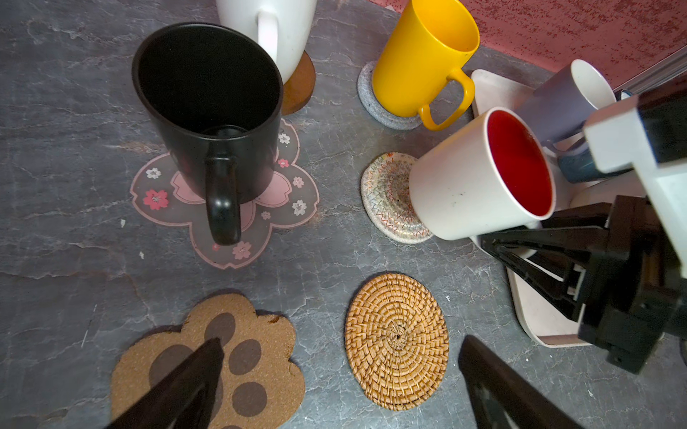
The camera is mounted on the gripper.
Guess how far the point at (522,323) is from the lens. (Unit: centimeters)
26.9cm

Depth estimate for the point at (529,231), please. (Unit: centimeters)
19.0cm

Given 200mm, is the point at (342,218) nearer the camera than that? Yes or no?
no

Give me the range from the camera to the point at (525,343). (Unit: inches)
10.8in

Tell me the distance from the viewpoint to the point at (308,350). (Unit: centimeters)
20.3cm

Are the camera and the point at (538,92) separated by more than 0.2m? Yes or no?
yes

